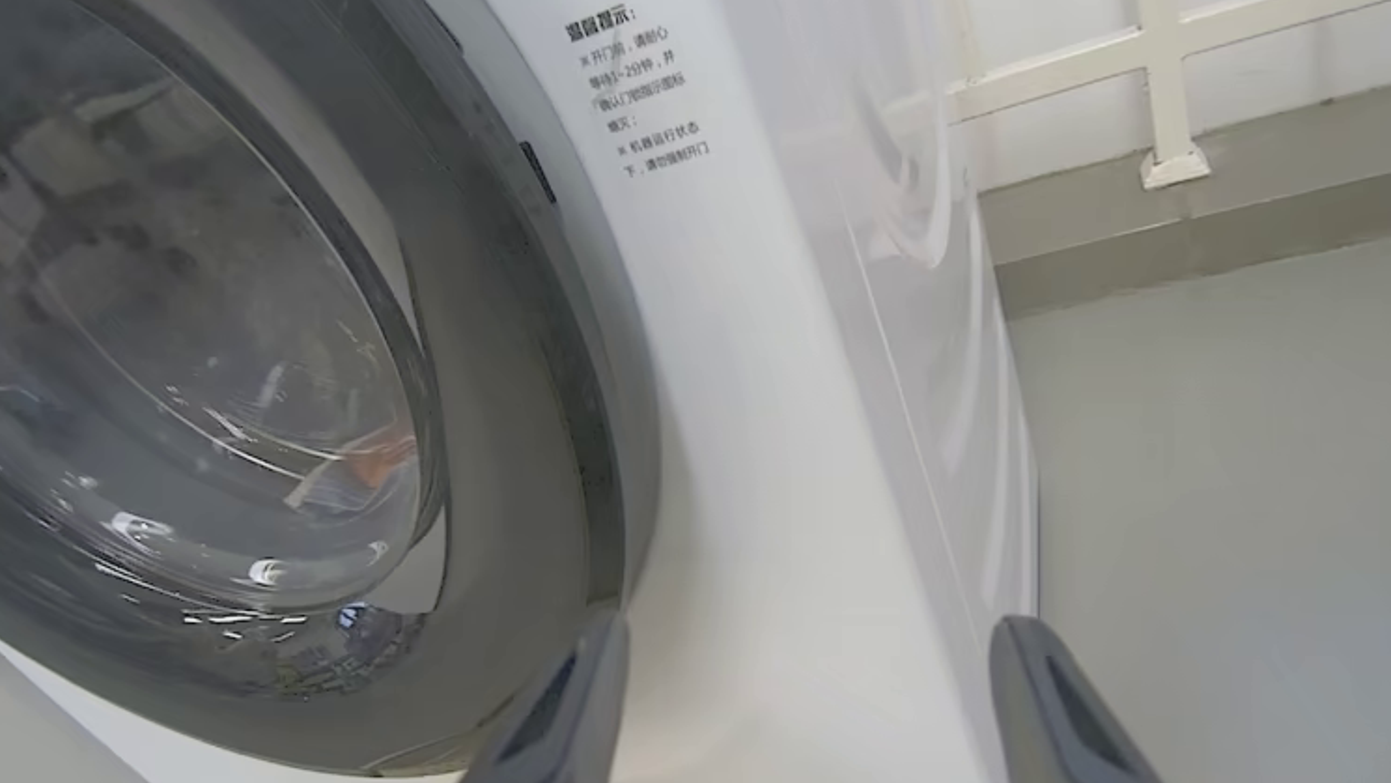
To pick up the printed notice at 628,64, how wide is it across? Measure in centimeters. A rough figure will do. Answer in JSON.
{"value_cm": 3}
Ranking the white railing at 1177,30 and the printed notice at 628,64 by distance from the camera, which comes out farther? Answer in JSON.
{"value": "white railing"}
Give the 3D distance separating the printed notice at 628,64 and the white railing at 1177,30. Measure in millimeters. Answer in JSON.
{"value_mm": 857}
